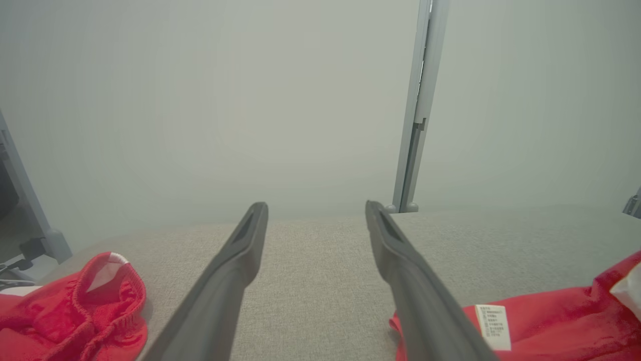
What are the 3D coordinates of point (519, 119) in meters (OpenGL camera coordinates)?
(0.594, 0.219, -0.713)

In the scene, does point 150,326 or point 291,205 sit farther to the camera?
point 291,205

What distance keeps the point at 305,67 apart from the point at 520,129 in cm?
66.6

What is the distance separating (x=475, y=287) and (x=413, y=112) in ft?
1.72

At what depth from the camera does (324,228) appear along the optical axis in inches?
15.94

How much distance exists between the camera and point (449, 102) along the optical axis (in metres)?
0.68

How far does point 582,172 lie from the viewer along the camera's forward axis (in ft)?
2.67

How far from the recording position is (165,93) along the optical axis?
0.56m

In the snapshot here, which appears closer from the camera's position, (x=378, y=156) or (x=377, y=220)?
(x=377, y=220)

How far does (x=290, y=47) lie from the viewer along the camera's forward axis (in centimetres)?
56.7

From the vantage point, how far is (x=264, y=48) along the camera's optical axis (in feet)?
1.83

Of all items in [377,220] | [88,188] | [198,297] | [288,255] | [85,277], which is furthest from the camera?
[88,188]

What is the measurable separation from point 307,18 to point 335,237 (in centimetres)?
50.1

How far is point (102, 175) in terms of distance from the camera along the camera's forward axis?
60.1cm

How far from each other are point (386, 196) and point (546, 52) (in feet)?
1.95

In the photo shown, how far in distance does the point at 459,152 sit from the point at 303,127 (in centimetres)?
47.8

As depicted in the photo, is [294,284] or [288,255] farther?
[288,255]

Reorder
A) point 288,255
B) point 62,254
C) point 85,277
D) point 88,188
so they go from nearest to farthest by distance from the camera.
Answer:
1. point 85,277
2. point 288,255
3. point 88,188
4. point 62,254

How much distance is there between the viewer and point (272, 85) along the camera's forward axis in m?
0.59

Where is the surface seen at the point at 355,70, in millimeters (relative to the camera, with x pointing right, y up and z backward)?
(87, 305, -609)

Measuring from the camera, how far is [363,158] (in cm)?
70.0

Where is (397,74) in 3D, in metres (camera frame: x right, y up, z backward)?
(0.198, 0.305, -0.627)

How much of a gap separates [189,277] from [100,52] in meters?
0.56
